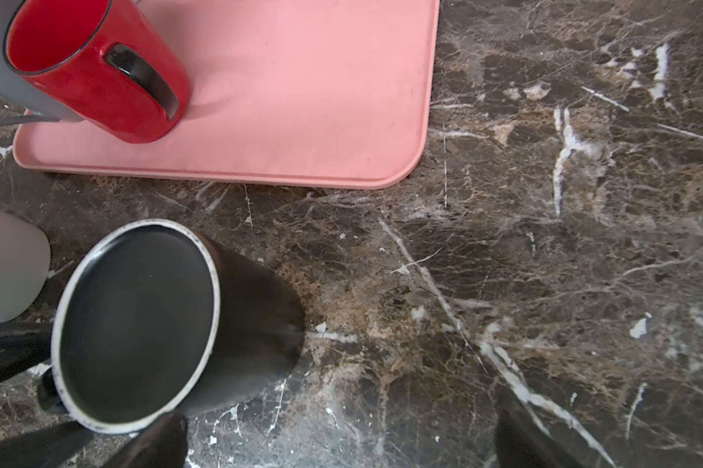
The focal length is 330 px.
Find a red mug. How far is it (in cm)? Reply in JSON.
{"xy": [128, 68], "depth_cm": 20.7}
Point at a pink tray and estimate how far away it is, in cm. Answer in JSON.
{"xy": [305, 58], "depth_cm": 27.3}
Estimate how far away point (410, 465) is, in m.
0.18
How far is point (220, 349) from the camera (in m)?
0.13
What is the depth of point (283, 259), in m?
0.23
